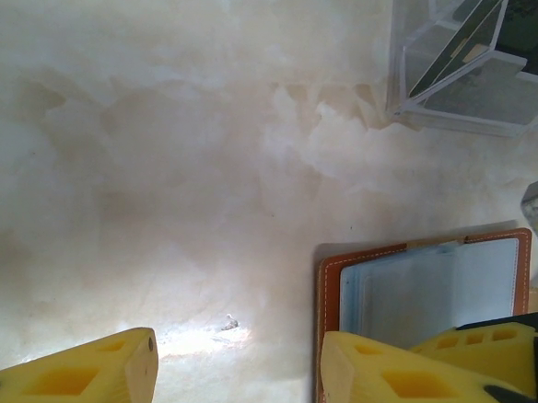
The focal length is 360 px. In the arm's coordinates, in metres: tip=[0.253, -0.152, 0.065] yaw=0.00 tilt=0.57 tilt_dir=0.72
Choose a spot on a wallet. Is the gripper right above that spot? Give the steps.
Wallet: pixel (395, 294)
Where the gripper would land: (180, 291)
Error right in the picture ≈ 0.104 m
Error up in the picture ≈ -0.011 m
Picture right, in the arm's axes = (cos(yaw), sin(yaw)) = (cos(0.00), sin(0.00)) = (1.000, 0.000)
Picture up, in the arm's axes = (-sin(yaw), cos(yaw)) = (0.000, 1.000)
Move = error right * picture right + error up * picture up = 0.104 * (1.000, 0.000) + (-0.011) * (0.000, 1.000) = (0.104, -0.011) m
Goal = tip + move = (0.253, -0.152) + (0.104, -0.011) = (0.357, -0.163) m
Distance to move = sqrt(0.104^2 + (-0.011)^2) = 0.105 m
Lined up (within 0.02 m)? 0.105 >= 0.02, so no
